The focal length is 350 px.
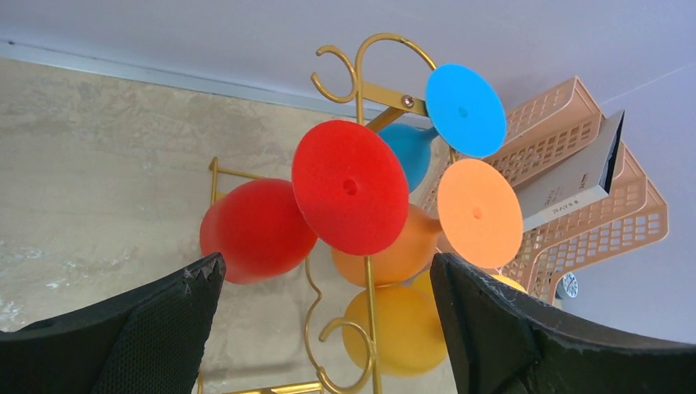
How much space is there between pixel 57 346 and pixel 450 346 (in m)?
0.120

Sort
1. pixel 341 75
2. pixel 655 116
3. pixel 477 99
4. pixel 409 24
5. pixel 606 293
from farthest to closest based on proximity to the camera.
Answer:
1. pixel 606 293
2. pixel 655 116
3. pixel 341 75
4. pixel 409 24
5. pixel 477 99

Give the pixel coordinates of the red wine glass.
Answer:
[256, 232]

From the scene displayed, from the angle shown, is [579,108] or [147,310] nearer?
[147,310]

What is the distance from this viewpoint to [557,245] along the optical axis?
781 mm

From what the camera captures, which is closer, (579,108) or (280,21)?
(280,21)

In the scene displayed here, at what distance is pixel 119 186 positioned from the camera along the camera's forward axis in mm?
422

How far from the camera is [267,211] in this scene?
0.242m

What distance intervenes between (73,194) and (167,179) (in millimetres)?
98

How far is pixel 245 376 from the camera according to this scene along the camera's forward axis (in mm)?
444

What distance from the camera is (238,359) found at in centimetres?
44.4

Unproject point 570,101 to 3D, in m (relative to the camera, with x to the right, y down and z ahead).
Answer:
(0.336, -0.153, 0.541)

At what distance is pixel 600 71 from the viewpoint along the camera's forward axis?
2.205ft

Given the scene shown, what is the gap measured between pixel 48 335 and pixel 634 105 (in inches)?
40.18

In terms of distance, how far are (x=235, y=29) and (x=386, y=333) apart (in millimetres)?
404

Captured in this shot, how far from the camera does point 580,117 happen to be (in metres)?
0.604

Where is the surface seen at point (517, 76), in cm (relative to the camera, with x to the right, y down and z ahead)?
(30.0, -22.6, 64.0)

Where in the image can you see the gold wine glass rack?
(384, 96)

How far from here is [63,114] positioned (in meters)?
0.410
